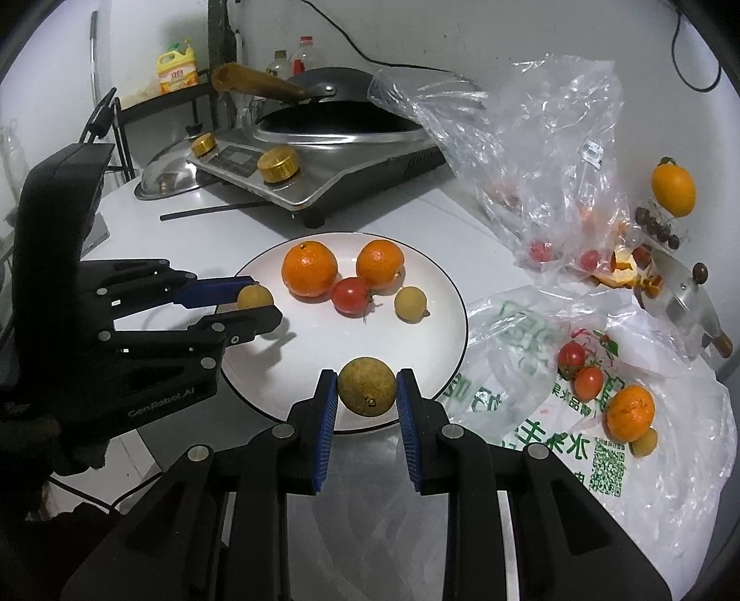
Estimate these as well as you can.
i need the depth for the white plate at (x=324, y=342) 199 millimeters
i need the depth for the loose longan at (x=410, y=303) 204 millimeters
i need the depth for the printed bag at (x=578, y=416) 162 millimeters
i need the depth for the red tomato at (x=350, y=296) 202 millimeters
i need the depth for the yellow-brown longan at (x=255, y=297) 171 millimeters
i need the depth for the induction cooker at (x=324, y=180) 236 millimeters
